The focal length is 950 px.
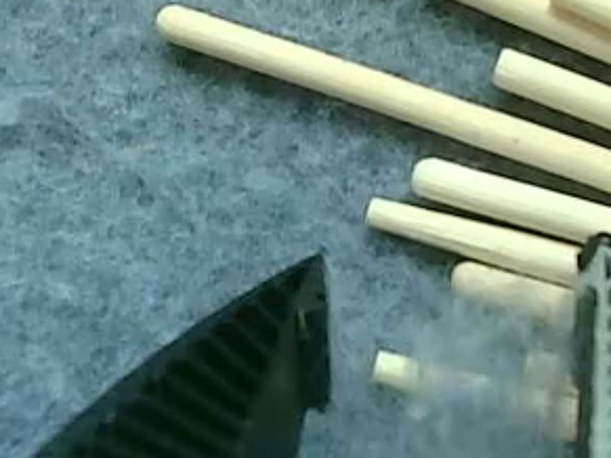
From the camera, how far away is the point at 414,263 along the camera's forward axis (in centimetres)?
13.8

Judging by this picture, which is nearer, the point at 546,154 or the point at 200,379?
the point at 200,379

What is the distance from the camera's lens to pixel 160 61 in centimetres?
14.3

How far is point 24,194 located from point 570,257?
81 mm

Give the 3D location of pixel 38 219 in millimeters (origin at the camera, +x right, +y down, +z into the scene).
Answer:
(-40, -2, 145)

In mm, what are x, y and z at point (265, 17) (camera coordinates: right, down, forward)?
(-6, -32, 141)

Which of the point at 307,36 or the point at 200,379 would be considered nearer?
the point at 200,379

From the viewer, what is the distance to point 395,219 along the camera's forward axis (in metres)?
0.136

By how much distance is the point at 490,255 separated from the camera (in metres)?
0.135

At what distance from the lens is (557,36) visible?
0.433 ft

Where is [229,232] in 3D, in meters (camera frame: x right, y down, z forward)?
(-0.011, 0.000, 0.142)

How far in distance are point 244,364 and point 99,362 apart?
40mm

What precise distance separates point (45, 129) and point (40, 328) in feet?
0.097

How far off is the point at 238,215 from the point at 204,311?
0.015 meters

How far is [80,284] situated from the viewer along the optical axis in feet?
0.473

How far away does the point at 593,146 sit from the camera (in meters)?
0.133

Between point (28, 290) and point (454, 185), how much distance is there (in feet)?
0.213

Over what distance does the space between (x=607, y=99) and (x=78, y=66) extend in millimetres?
78

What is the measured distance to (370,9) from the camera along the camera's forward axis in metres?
0.139

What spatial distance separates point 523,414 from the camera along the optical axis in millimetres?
128

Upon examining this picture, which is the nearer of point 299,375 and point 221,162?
point 299,375
